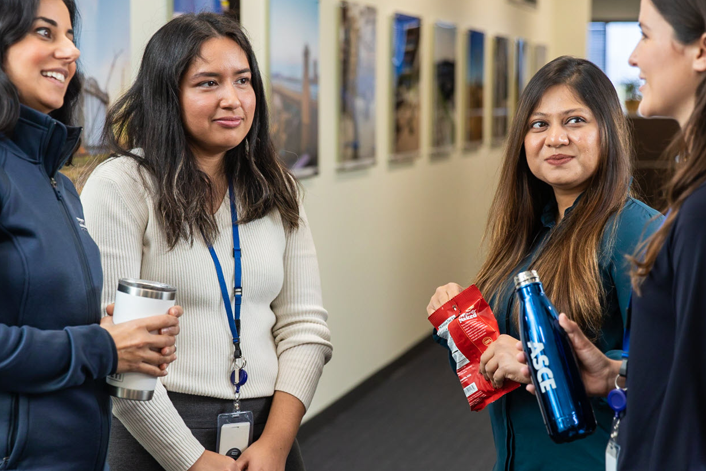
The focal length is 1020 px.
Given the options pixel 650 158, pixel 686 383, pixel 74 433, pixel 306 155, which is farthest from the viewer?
pixel 650 158

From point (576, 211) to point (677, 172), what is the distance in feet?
1.95

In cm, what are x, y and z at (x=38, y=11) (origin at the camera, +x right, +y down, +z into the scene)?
(-44, -31, 144)

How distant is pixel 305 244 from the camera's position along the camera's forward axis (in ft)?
6.38

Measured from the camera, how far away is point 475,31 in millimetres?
7658

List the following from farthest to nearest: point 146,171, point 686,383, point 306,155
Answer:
1. point 306,155
2. point 146,171
3. point 686,383

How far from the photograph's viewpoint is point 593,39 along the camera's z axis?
16287 mm

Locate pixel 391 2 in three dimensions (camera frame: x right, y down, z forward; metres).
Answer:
(0.22, -1.35, 5.91)

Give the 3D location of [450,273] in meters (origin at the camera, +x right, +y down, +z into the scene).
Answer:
(0.74, 0.29, 7.72)

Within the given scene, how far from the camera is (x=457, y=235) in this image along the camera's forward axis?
7.80 metres

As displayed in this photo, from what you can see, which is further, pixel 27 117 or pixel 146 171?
pixel 146 171

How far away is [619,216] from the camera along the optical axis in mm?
1666

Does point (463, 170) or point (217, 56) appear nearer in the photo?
point (217, 56)

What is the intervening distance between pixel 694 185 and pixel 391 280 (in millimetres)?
5010

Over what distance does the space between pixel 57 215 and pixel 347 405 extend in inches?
159

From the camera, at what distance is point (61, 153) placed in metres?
1.52

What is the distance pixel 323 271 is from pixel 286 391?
10.1 feet

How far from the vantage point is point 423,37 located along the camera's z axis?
6559 mm

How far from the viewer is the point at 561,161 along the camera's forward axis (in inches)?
67.8

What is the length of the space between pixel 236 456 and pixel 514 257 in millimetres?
605

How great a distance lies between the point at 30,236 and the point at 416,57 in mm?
5183

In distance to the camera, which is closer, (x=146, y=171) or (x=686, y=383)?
(x=686, y=383)

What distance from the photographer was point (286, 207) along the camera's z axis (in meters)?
1.90
